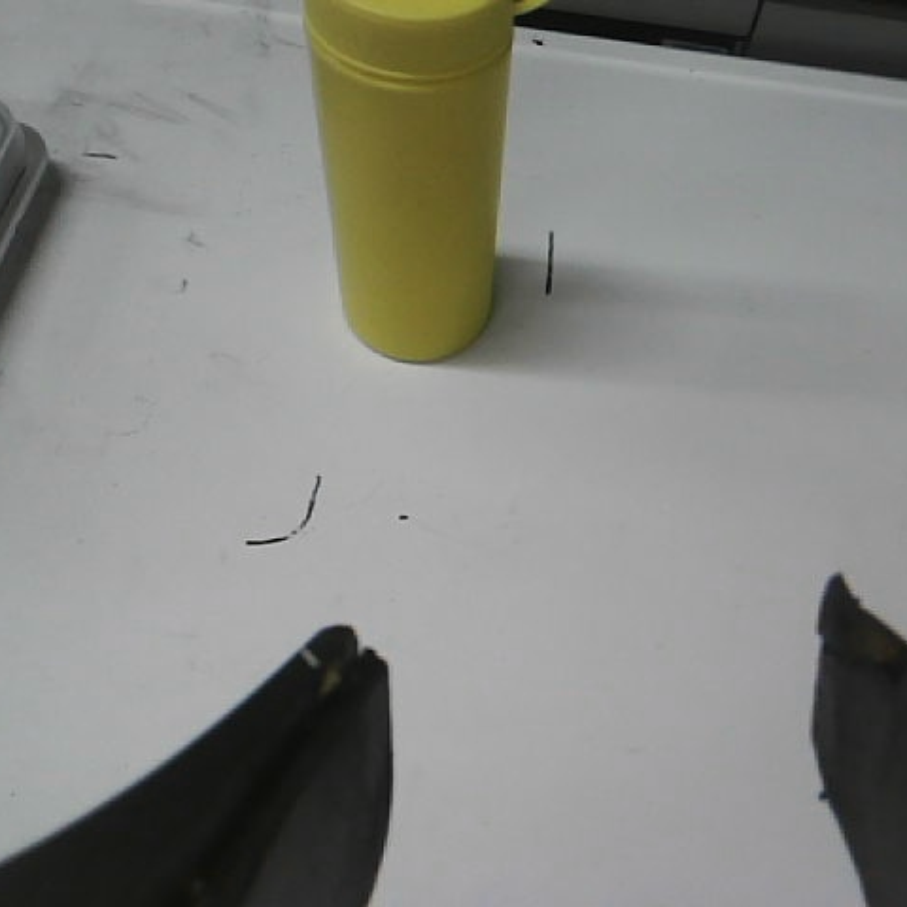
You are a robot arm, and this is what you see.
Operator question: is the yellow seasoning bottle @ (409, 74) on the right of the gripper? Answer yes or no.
No
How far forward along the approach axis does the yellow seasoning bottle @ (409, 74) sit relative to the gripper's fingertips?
19.0 cm
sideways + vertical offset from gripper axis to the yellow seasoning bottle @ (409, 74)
5.3 cm to the left / 7.3 cm up
